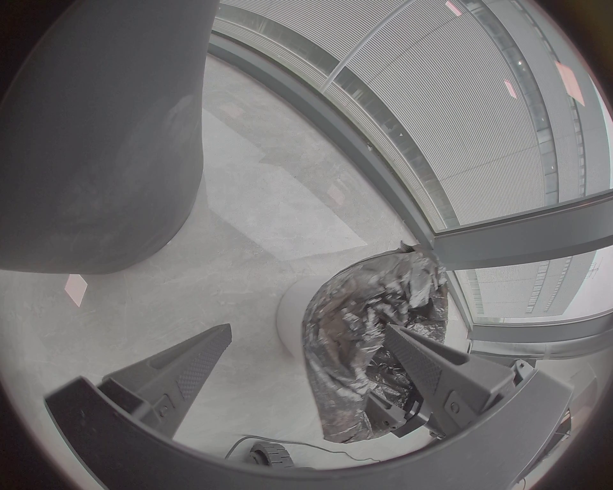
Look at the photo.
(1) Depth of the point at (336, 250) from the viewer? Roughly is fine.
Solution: 0.42 meters
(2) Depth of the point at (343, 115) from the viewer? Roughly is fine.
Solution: 0.45 meters
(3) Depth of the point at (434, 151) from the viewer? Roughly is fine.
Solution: 0.40 meters
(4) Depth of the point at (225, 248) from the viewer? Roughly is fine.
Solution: 0.29 meters
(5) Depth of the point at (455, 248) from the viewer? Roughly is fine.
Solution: 0.55 meters
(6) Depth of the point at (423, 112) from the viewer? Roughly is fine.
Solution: 0.32 meters
